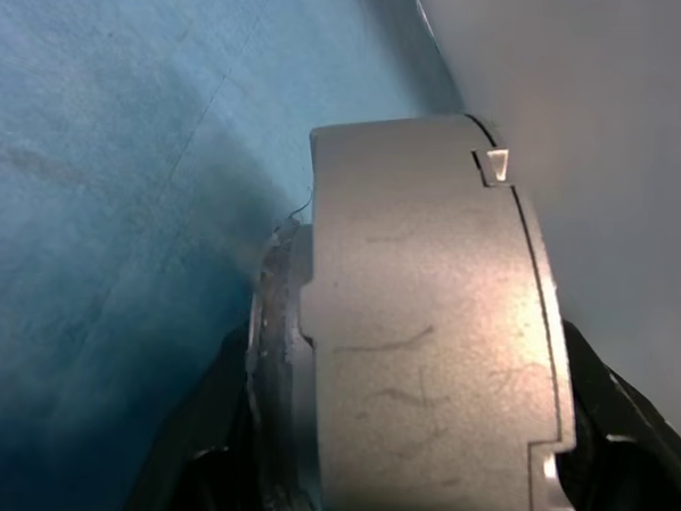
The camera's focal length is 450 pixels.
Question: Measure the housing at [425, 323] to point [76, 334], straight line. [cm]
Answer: 7.1

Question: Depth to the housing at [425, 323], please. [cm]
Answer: 6.0

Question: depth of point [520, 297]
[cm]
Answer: 6.2

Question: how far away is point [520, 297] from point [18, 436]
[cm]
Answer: 8.6

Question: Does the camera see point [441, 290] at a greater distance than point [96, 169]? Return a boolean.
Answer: false

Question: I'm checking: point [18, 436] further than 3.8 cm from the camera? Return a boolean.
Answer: true

